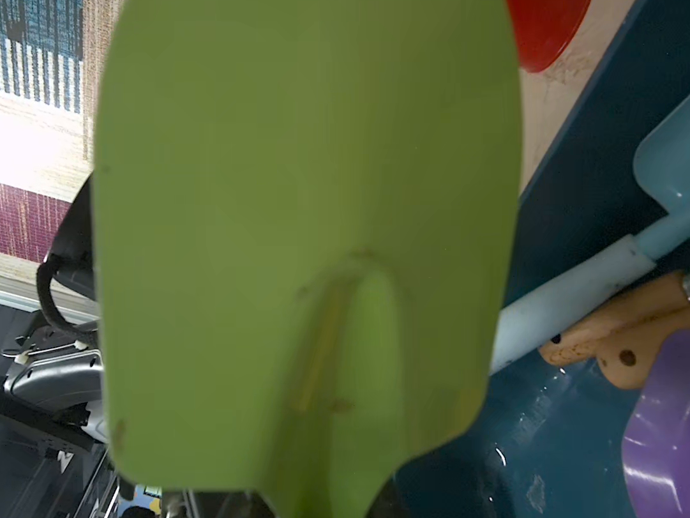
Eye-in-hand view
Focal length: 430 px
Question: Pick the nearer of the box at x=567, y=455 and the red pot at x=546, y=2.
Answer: the box

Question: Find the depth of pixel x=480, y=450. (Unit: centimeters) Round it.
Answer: 32 centimeters

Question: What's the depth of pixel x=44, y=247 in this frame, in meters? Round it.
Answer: 0.69 meters

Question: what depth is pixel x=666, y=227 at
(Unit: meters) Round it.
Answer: 0.20 meters

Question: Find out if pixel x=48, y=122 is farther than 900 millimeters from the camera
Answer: no

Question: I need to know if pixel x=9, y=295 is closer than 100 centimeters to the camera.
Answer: yes

